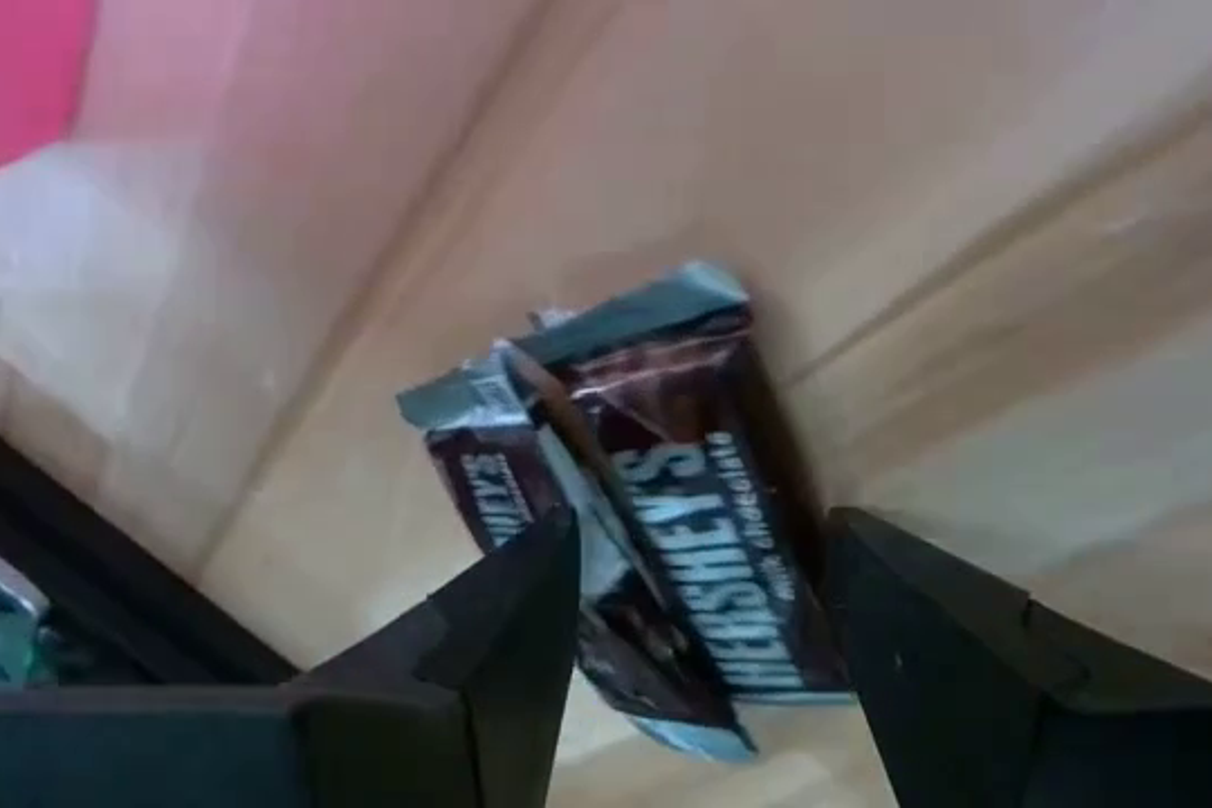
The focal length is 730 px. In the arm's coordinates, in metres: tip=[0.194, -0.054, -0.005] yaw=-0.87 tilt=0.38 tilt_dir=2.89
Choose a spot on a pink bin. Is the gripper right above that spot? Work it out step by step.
Pink bin: at (1, 48)
Going straight down, the gripper lands at: (708, 533)
Offset right in the picture ~ -0.103 m
Offset up in the picture ~ 0.064 m
Picture right, in the arm's axes = (cos(yaw), sin(yaw)) = (cos(-0.87), sin(-0.87)) = (0.645, -0.764)
Picture up, in the arm's axes = (-sin(yaw), cos(yaw)) = (0.764, 0.645)
Move = offset right * picture right + offset up * picture up = -0.103 * (0.645, -0.764) + 0.064 * (0.764, 0.645) = (-0.018, 0.120) m
Target = tip + move = (0.194, -0.054) + (-0.018, 0.120) = (0.176, 0.066) m
Distance to move = sqrt((-0.018)**2 + 0.120**2) = 0.121 m
Lined up (within 0.02 m)? 0.121 >= 0.02, so no
